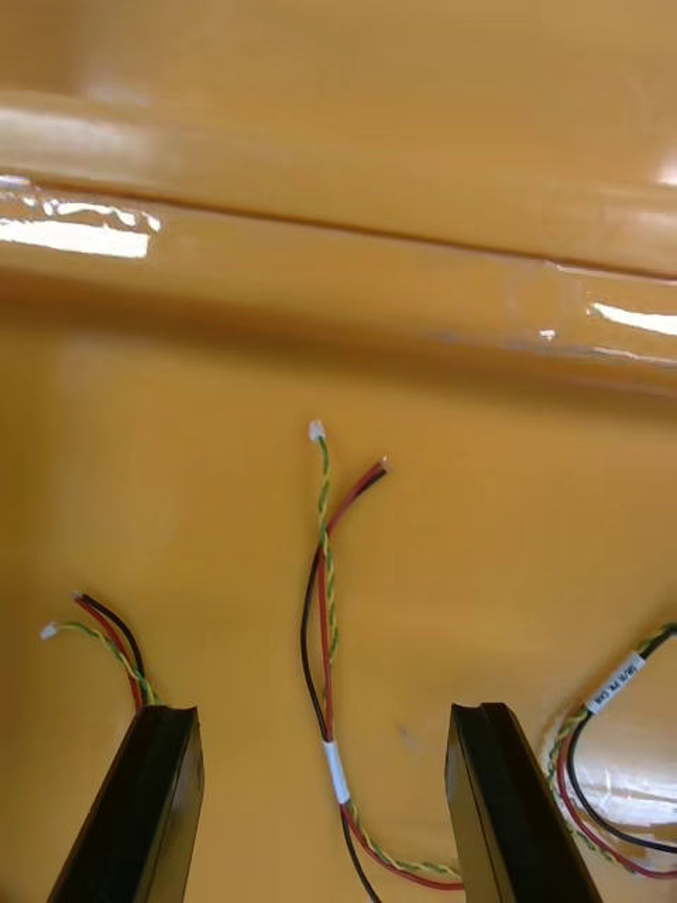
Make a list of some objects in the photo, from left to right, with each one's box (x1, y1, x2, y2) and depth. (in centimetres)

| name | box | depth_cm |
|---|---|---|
| red and black wire | [73, 594, 150, 713] | 18.7 |
| red and black wire | [300, 461, 463, 903] | 18.9 |
| red and black wire | [556, 624, 677, 880] | 18.7 |

